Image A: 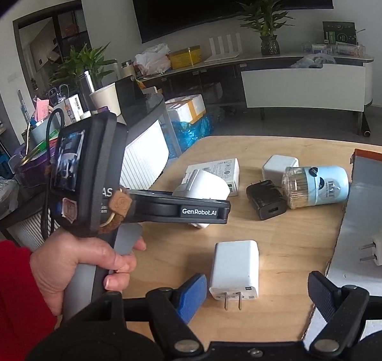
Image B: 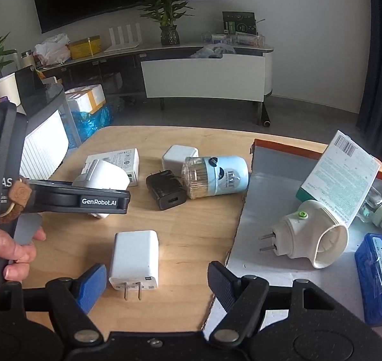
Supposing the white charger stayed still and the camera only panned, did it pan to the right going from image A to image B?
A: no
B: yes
B

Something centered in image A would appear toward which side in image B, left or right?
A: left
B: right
A

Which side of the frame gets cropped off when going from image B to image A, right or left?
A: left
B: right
B

